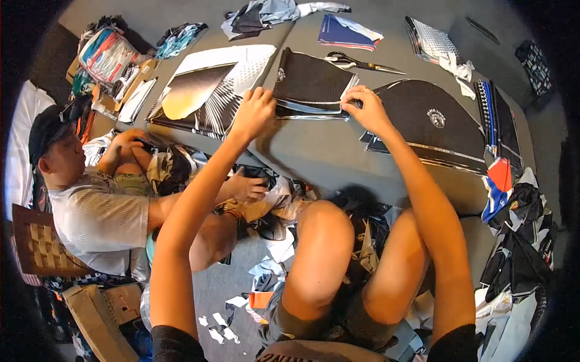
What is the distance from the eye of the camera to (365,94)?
327mm

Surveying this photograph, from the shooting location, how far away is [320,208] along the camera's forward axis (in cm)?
30.4

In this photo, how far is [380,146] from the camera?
0.378 meters

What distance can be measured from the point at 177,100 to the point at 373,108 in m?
0.676

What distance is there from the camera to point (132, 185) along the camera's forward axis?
0.582m

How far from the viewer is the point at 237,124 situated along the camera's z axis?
1.155 feet

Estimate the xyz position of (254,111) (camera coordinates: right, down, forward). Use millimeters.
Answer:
(-72, -148, 348)

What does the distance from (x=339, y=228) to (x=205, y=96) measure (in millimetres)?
561

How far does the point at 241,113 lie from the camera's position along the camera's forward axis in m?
0.352

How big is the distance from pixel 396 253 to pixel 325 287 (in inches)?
5.42

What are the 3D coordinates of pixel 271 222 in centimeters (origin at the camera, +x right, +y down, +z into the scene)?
(-7.8, 15.8, 76.8)

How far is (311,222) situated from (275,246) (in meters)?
0.505

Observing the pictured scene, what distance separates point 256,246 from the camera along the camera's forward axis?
0.788 metres

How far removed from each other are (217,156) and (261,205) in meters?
0.422

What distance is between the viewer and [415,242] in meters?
0.255

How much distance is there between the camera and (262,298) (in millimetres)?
666

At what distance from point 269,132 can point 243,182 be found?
0.268m

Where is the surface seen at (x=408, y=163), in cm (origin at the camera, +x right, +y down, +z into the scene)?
(19.8, -3.6, 26.3)
